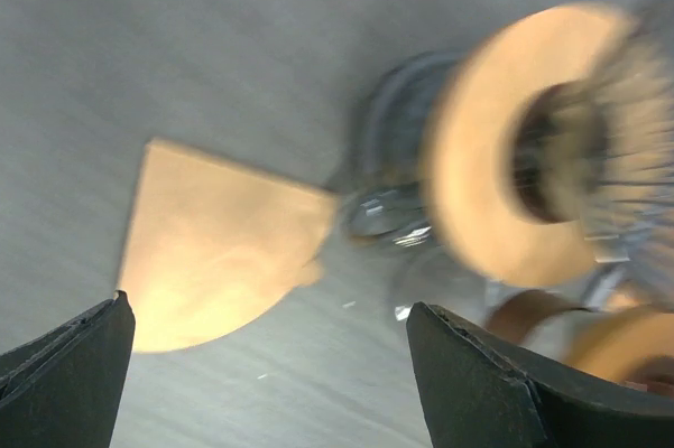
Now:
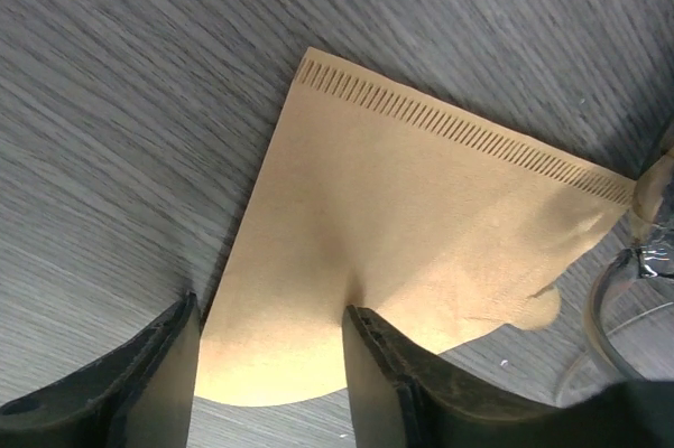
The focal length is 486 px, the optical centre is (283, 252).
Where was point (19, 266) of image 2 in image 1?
[62, 249]
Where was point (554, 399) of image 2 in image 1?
[397, 335]
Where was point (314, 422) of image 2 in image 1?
[240, 364]
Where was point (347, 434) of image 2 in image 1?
[264, 374]
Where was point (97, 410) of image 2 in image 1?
on the gripper
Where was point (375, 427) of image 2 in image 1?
on the gripper
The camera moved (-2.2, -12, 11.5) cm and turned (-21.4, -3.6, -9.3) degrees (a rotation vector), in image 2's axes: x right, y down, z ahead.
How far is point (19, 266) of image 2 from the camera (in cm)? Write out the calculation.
In image 1: (62, 249)
Lens distortion: small
Without the rotation = (62, 249) rotated by (21.4, 3.6, 9.3) degrees = (99, 24)
Parallax in y = 24 - 266 = -242 px
Pixels from centre = 24 - 252 = -228 px
Depth = (focal length * move down - pixels from centre * move ahead) / parallax = (486 * (-12) - (-228) * 11.5) / (-242) = (-5832 - (-2622)) / (-242) = -3210 / (-242) = 13.3 cm
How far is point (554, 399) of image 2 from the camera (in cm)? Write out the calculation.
In image 1: (397, 335)
Lens distortion: small
Without the rotation = (397, 335) rotated by (21.4, 3.6, 9.3) degrees = (430, 172)
Parallax in y = 172 - 399 = -227 px
Pixels from centre = 172 - 252 = -80 px
Depth = (focal length * move down - pixels from centre * move ahead) / parallax = (486 * (-12) - (-80) * 11.5) / (-227) = (-5832 - (-920)) / (-227) = -4912 / (-227) = 21.6 cm
